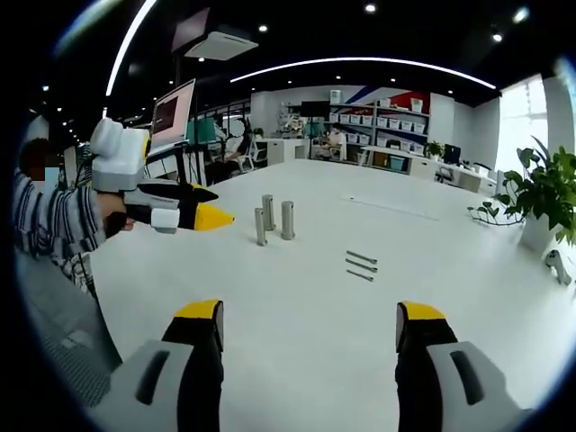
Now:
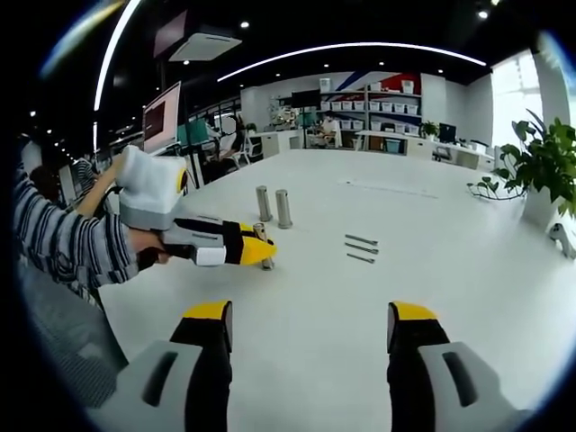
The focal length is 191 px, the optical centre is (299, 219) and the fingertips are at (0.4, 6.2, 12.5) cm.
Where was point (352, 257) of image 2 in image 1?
[352, 274]
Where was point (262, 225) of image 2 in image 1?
[264, 233]
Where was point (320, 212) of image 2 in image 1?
[323, 226]
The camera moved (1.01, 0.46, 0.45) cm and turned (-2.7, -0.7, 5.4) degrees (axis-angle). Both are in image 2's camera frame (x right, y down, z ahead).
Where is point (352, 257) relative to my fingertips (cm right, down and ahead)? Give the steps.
Match in image 1: (352, 274)
Lens distortion: small
With the camera's turn undone = (352, 274) rotated by (2.7, 0.7, -5.4) degrees = (358, 259)
Shift in x = 358 − 352 = 6 px, too small to triangulate
Depth ≈ 24.9 cm
Right of the camera ≈ 7.2 cm
Down from the camera ≈ 5.1 cm
Offset = (right, down, depth) − fingertips = (7.2, 5.1, 24.9) − (0.4, 6.2, 12.5) = (6.8, -1.1, 12.4) cm
Between the fingers? no
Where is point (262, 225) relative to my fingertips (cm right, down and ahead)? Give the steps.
Match in image 1: (264, 233)
Lens distortion: small
With the camera's turn undone = (264, 233) rotated by (2.7, 0.7, -5.4) degrees = (268, 227)
Shift in x = 268 − 262 = 6 px, too small to triangulate
Depth ≈ 21.6 cm
Right of the camera = (x − centre x) × depth / focal length = (262 − 299) × 21.6 / 191 = -4.2 cm
Down from the camera = (y − centre y) × depth / focal length = (225 − 219) × 21.6 / 191 = 0.7 cm
Offset = (right, down, depth) − fingertips = (-4.2, 0.7, 21.6) − (0.4, 6.2, 12.5) = (-4.6, -5.5, 9.1) cm
Between the fingers? no
